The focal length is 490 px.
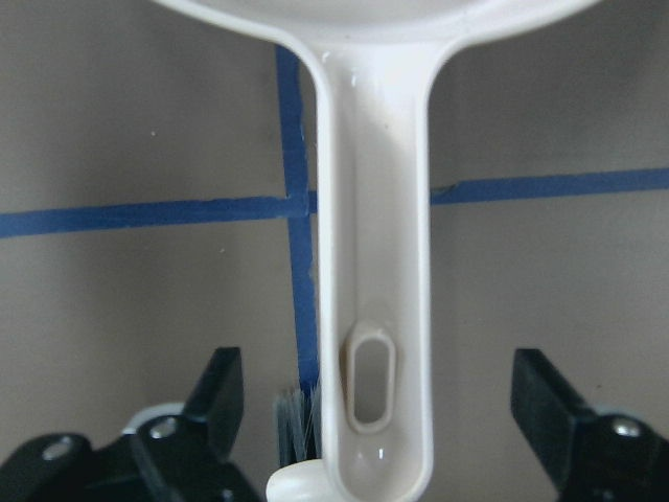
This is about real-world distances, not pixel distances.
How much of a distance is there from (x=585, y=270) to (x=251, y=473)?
7.54 inches

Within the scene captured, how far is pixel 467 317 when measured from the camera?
23.4 centimetres

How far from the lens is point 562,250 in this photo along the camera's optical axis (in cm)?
22.9

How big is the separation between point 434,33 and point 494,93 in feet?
0.178

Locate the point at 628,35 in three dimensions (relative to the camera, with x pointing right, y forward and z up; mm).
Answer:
(119, 202, 89)

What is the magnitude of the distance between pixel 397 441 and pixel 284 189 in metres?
0.108

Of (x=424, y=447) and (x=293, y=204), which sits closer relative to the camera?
(x=424, y=447)

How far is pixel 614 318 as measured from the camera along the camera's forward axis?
24.4cm

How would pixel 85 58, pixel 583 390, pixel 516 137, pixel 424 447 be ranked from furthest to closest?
pixel 583 390
pixel 516 137
pixel 85 58
pixel 424 447

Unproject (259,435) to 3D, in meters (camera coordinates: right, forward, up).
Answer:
(-0.041, 0.239, -0.091)

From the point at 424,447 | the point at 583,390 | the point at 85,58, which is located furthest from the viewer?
the point at 583,390

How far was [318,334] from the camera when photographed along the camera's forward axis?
0.749ft

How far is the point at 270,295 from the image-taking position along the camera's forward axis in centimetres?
21.9

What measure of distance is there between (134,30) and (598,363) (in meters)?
0.261

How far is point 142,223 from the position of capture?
20.3 cm

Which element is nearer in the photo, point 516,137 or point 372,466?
point 372,466

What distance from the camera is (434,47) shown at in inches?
6.30

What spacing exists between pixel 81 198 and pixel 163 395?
0.096 meters

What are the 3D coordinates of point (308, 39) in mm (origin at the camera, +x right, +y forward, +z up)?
(-11, 160, 69)

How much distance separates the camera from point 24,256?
0.201 meters

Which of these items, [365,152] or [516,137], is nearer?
[365,152]

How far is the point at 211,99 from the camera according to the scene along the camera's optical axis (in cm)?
19.1
